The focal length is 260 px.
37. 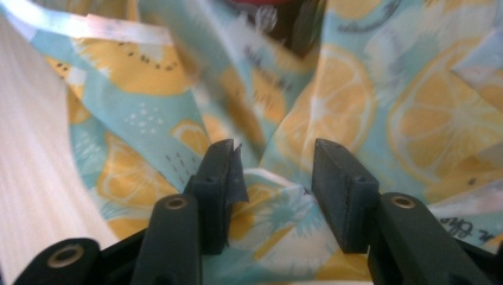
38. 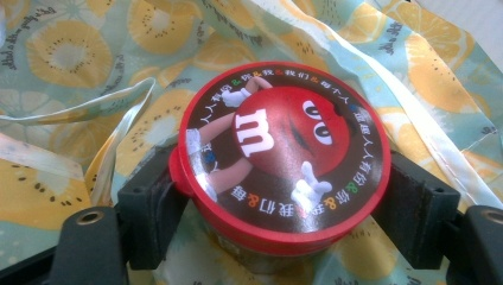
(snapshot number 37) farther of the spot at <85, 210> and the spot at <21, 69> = spot at <21, 69>
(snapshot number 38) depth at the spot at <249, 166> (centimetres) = 6.3
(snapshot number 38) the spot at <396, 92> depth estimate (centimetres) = 8.7
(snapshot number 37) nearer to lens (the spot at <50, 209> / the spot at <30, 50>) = spot at <50, 209>
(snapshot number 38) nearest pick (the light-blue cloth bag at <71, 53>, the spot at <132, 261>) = spot at <132, 261>
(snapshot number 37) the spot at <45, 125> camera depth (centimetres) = 16.2
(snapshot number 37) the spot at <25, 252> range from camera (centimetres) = 14.6
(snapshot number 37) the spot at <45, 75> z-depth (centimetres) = 16.9
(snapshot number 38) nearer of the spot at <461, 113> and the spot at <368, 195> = spot at <368, 195>
